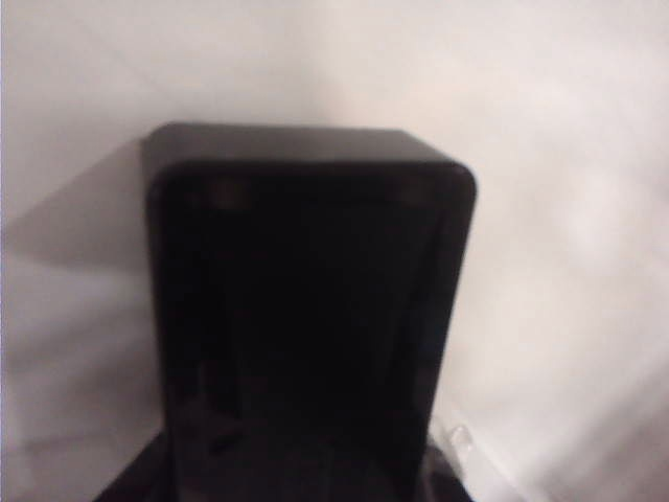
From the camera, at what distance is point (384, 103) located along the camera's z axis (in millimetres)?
106

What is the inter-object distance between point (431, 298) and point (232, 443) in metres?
0.043

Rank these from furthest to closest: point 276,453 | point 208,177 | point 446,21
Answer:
point 446,21, point 276,453, point 208,177

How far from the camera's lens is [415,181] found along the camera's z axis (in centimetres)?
7.4

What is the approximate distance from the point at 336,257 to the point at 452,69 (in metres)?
0.062

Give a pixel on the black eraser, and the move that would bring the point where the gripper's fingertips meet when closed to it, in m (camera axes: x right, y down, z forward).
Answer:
(308, 315), offset (0.004, -0.028, -0.018)

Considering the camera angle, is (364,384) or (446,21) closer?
(364,384)

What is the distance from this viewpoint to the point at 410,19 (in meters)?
0.102

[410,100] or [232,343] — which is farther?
[410,100]

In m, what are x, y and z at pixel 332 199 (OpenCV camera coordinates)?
(-0.002, -0.008, 0.072)

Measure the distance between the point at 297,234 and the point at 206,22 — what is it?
0.138ft

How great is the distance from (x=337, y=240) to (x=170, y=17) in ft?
0.157

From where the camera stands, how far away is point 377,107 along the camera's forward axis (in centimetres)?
10.6

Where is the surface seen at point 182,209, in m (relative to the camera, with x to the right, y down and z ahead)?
(-0.022, -0.006, 0.066)

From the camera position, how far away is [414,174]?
0.243 feet

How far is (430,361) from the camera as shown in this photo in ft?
0.290

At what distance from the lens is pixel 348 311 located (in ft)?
0.259

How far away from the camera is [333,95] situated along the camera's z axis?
0.100 meters

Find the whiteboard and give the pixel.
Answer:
[564, 209]
